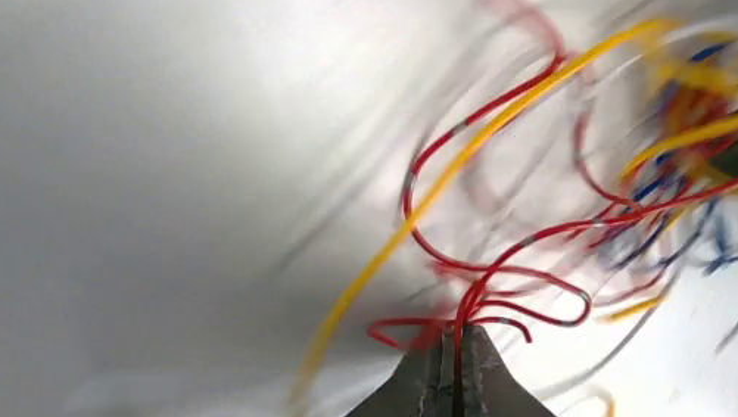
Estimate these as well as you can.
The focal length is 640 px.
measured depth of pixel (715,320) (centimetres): 25.2
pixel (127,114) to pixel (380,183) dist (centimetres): 4.7
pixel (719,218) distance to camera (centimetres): 20.8
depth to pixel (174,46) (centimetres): 9.5
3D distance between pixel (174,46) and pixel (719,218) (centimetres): 19.0
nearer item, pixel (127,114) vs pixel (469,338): pixel (127,114)
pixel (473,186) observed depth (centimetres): 13.7
